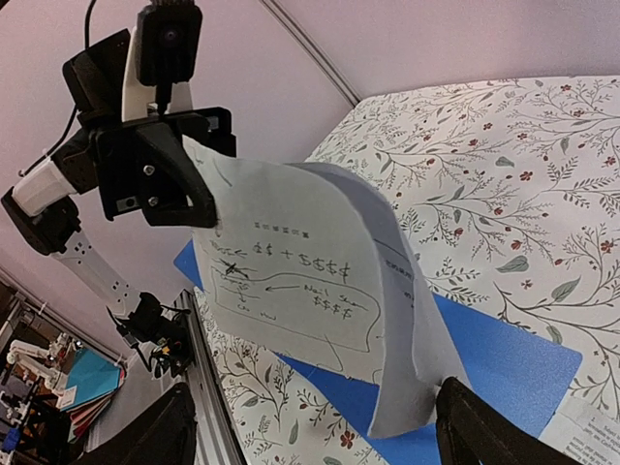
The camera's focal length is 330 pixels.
**Please tell me the depth of the point at (260, 274) as seen from the camera. Tell me briefly.**
Approximately 6.2 inches.

**If you measured straight from the point at (541, 435) to the point at (437, 345) with a ruler, what would you get? Tell me briefly.**
Close to 7.0 inches.

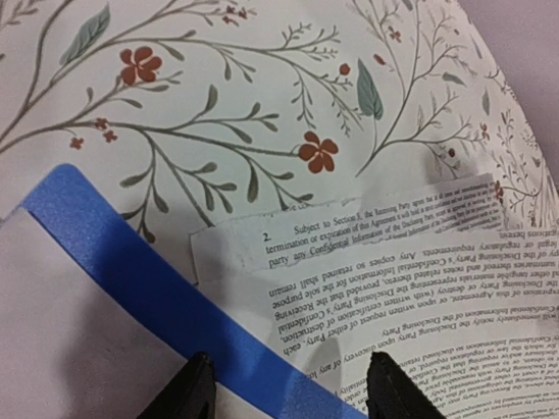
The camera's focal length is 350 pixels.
**Please tell me the depth of the point at (166, 101) as seen from the camera. Tell me briefly.**
Approximately 4.3 inches.

**If you measured straight from the point at (51, 3) to the point at (89, 252) with a ruler, what would you get? Tell me briefly.**
Close to 3.5 inches.

